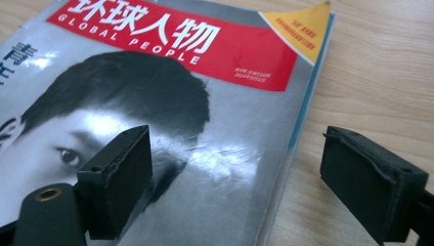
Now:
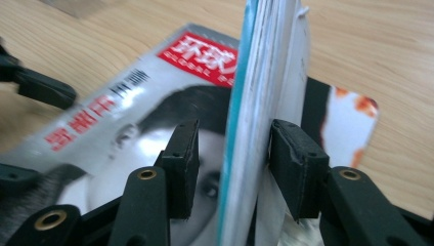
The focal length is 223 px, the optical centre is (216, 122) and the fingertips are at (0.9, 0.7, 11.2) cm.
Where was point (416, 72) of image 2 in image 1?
out of view
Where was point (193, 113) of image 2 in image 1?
[96, 90]
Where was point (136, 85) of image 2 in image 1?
[19, 64]
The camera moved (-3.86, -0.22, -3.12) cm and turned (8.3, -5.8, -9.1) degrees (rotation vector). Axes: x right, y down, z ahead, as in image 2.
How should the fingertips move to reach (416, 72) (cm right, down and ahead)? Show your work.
In image 1: out of view, so can't triangulate
Depth by eye ≈ 19.9 cm
Right of the camera ≈ 18.0 cm
Down from the camera ≈ -4.5 cm
From the fingertips = (right, down, depth) - fingertips = (18.0, -4.5, 19.9) - (0.9, 0.7, 11.2) = (17.1, -5.2, 8.7) cm
If I closed now, would that point be between the fingertips? no
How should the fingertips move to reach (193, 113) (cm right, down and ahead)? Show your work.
In image 1: (96, 90)
Lens distortion: small
Corrected for the turn = (96, 90) rotated by (-8.3, 5.8, 9.1) degrees = (129, 107)
Shift in x = 129 - 193 = -64 px
Pixels from centre = 129 - 216 = -87 px
Depth = (focal length * move right - pixels from centre * move ahead) / shift = (223 * (-3.86) - (-87) * (-3.12)) / (-64) = (-860.78 - 271.44) / (-64) = -1132.22 / (-64) = 17.7 cm
Right of the camera = (x - centre x) * depth / focal length = (193 - 216) * 17.7 / 223 = -1.8 cm
Down from the camera = (y - centre y) * depth / focal length = (113 - 122) * 17.7 / 223 = -0.7 cm
From the fingertips = (right, down, depth) - fingertips = (-1.8, -0.7, 17.7) - (0.9, 0.7, 11.2) = (-2.7, -1.4, 6.5) cm
If I closed now, would that point be between the fingertips? no
